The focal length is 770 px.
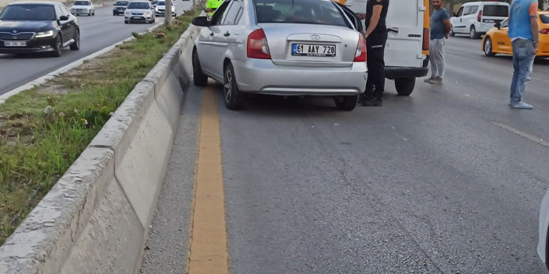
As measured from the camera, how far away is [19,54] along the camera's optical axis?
2154 centimetres

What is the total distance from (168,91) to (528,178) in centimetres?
488

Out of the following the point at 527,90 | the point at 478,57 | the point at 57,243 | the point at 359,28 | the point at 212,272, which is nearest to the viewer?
the point at 57,243

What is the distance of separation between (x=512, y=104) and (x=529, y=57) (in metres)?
0.80

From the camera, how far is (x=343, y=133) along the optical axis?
29.8ft

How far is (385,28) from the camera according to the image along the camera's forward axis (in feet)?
36.4

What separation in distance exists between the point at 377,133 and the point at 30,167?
4.78m

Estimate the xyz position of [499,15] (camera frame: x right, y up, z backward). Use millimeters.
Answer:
(10714, 5791, -36621)

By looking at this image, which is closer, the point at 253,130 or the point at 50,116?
the point at 50,116

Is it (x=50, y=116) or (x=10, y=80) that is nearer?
(x=50, y=116)

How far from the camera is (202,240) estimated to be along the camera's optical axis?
493cm

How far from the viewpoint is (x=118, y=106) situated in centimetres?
770

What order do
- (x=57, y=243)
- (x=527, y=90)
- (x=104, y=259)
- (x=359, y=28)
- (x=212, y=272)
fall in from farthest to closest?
(x=527, y=90) → (x=359, y=28) → (x=212, y=272) → (x=104, y=259) → (x=57, y=243)

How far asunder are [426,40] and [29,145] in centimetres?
794

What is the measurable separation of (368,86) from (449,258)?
7.11 m

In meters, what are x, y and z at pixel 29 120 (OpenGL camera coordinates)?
(-2.41, 0.16, -7.73)

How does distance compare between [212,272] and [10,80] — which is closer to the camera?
[212,272]

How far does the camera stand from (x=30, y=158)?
558 centimetres

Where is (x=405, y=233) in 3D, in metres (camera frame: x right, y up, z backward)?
(0.88, -0.65, -5.12)

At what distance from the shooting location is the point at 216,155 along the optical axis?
25.3ft

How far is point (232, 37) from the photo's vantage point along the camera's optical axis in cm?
1060

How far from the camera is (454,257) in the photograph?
15.3ft

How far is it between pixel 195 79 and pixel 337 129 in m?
4.87
